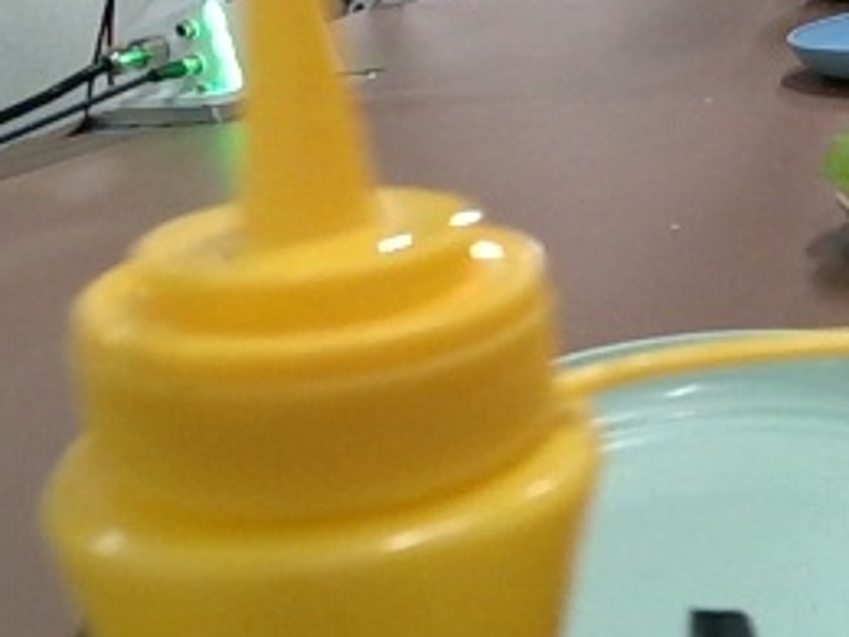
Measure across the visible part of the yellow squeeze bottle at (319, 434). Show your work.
True size ≈ 4.0 cm
Opposite edges: (83, 400), (593, 475)
Size in the image = √((593 − 83)² + (475 − 400)²) = 515 px
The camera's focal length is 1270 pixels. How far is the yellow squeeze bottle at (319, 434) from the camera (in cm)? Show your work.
Depth = focal length × true size ÷ size in the image = 1270 × 4.0 ÷ 515 = 9.9 cm
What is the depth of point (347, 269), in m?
0.092
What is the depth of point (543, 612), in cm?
10.1
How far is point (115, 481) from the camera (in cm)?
9.1
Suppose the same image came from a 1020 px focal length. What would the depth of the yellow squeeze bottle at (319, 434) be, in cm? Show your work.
Depth = focal length × true size ÷ size in the image = 1020 × 4.0 ÷ 515 = 7.9 cm
